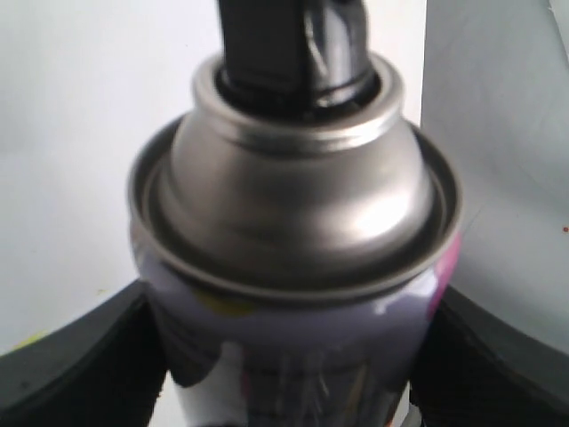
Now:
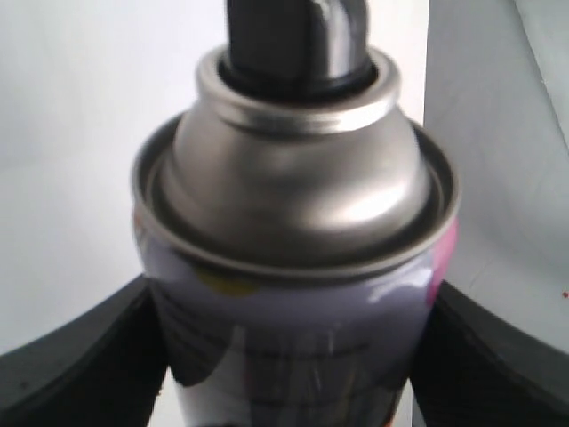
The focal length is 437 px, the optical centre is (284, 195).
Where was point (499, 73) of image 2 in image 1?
[504, 0]
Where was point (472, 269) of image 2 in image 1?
[473, 208]
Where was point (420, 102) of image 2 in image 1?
[422, 31]
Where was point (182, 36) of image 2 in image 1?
out of view
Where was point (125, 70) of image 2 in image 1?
out of view
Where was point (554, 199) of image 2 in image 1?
[558, 133]
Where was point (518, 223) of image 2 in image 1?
[521, 160]
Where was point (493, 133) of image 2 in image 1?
[497, 67]
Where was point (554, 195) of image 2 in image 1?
[558, 129]
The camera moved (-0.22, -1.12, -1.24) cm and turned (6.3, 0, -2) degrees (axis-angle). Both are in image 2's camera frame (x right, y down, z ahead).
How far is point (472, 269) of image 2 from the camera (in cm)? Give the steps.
Match in image 1: (473, 208)
Lens distortion: small
With the camera's turn undone = (473, 208) rotated by (-6.3, 0, 2) degrees = (474, 263)
Parallax in y = 263 - 269 = -6 px, too small to triangulate
Estimated depth ≈ 82.2 cm
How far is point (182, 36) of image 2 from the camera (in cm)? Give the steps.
Match in image 1: out of view, so can't triangulate
Estimated depth ≈ 21.8 cm
